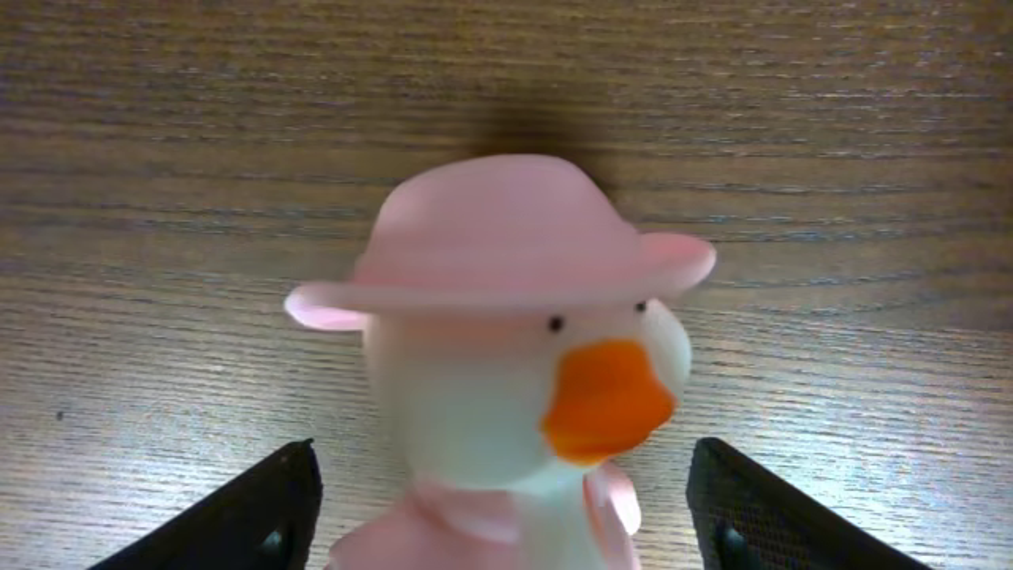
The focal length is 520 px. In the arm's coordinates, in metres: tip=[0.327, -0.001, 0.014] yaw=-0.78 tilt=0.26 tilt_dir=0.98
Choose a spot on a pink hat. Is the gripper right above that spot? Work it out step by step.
Pink hat: pixel (500, 236)
Going straight down, the gripper lands at: (503, 467)
Gap right in the image: about 0.000 m
Gap up in the image: about 0.043 m
Image right, in the arm's axes = (cos(yaw), sin(yaw)) = (cos(-0.78), sin(-0.78)) = (0.711, -0.703)
Image up, in the arm's axes = (-sin(yaw), cos(yaw)) = (0.703, 0.711)
Move = gap right * image right + gap up * image up = 0.000 * (0.711, -0.703) + 0.043 * (0.703, 0.711) = (0.030, 0.031) m
New position = tip + move = (0.327, -0.001) + (0.030, 0.031) = (0.357, 0.030) m
Distance to move = sqrt(0.030^2 + 0.031^2) = 0.043 m
Lined up (within 0.02 m)? 0.043 >= 0.02, so no
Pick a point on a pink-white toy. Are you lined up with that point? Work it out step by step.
Pink-white toy: pixel (526, 341)
Going straight down, the gripper lands at: (503, 467)
Gap right in the image: about 0.004 m
Gap up in the image: about 0.029 m
Image right, in the arm's axes = (cos(yaw), sin(yaw)) = (cos(-0.78), sin(-0.78)) = (0.711, -0.703)
Image up, in the arm's axes = (-sin(yaw), cos(yaw)) = (0.703, 0.711)
Move = gap right * image right + gap up * image up = 0.004 * (0.711, -0.703) + 0.029 * (0.703, 0.711) = (0.023, 0.018) m
New position = tip + move = (0.327, -0.001) + (0.023, 0.018) = (0.350, 0.017) m
Distance to move = sqrt(0.023^2 + 0.018^2) = 0.029 m
Lined up (within 0.02 m)? 0.029 >= 0.02, so no
